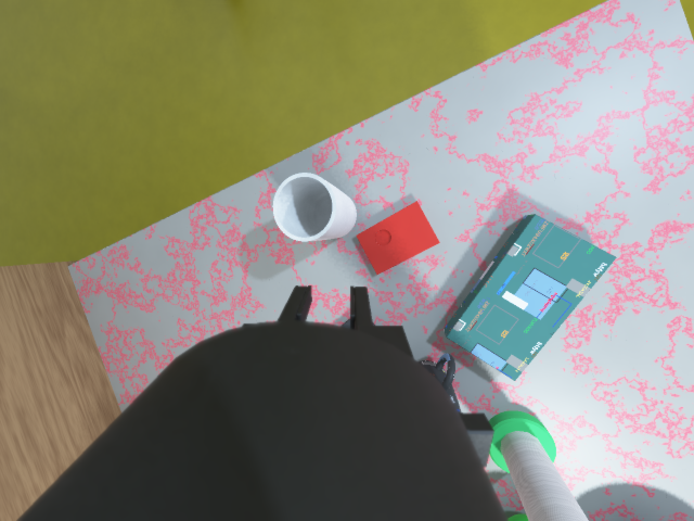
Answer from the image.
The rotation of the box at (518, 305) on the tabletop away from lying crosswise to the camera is 59 deg.
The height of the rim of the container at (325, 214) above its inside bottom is 123 millimeters.
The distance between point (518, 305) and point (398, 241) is 182 millimeters.
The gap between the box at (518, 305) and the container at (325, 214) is 202 millimeters.
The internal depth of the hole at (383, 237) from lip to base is 4 millimeters.
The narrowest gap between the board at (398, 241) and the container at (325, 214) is 13 millimeters.
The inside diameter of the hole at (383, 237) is 25 millimeters.
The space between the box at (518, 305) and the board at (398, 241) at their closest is 77 millimeters.
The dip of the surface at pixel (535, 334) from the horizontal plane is 0 deg.
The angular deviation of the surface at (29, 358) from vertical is 0 deg.
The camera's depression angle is 75 deg.
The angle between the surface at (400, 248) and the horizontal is 0 deg.
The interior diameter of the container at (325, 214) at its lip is 70 millimeters.
